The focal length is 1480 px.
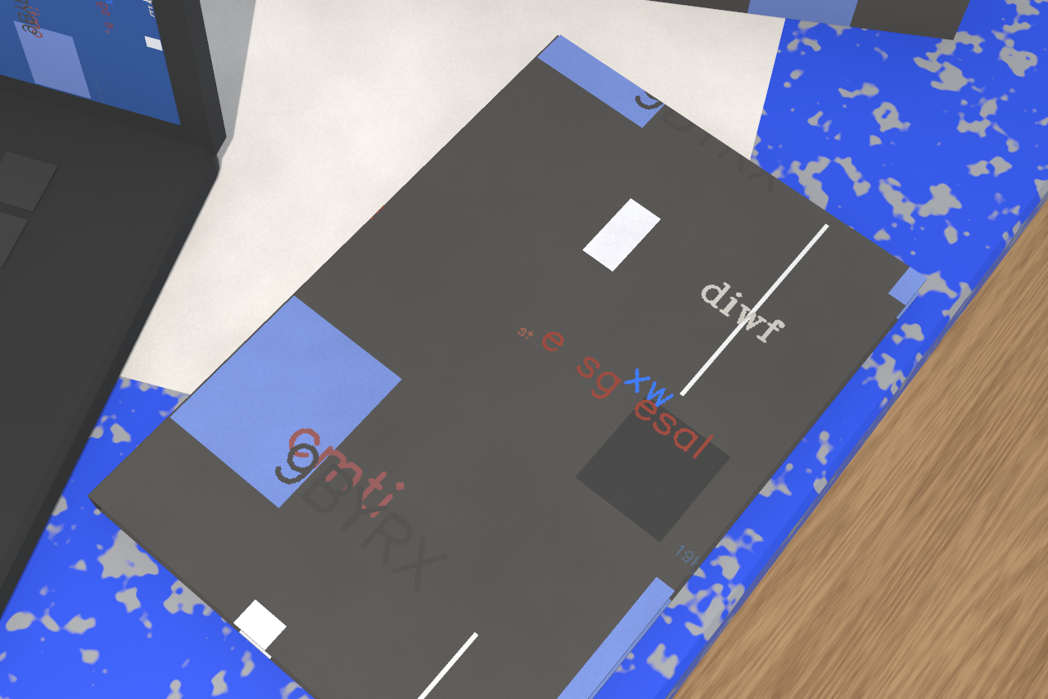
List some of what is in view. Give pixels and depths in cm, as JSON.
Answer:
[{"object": "book", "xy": [512, 402], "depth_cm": 39.5}]

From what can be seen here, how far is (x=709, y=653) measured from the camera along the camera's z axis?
1.088 metres

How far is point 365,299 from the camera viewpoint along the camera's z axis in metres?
0.408

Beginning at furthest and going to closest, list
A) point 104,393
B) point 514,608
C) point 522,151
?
point 522,151 > point 104,393 > point 514,608

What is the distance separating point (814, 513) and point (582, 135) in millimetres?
757

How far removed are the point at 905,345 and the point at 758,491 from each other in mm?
62

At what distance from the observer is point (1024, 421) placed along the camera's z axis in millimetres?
1172

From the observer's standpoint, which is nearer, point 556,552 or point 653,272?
point 556,552

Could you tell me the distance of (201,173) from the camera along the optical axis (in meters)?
0.424

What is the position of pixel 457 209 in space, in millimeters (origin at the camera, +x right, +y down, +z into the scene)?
(-19, -40, 421)

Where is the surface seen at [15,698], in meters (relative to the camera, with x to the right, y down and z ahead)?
(-0.127, 0.087, 0.369)

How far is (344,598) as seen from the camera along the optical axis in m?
0.371

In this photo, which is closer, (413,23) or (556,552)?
(556,552)

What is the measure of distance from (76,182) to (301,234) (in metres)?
0.065

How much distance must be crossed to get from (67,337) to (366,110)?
0.371ft

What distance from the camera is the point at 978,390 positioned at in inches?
46.59

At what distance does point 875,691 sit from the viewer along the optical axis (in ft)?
3.532

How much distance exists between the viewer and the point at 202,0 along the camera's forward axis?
46.5 centimetres
